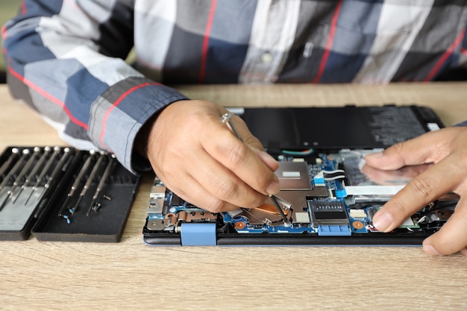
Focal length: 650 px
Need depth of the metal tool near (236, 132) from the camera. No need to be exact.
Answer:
Approximately 21 inches.
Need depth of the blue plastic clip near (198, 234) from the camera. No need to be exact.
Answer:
Approximately 22 inches.
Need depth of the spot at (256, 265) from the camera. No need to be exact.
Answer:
Approximately 22 inches.
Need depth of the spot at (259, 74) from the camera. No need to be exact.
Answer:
Approximately 33 inches.
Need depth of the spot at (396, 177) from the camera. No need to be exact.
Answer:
Approximately 24 inches.
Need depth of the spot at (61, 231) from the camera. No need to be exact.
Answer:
Approximately 23 inches.
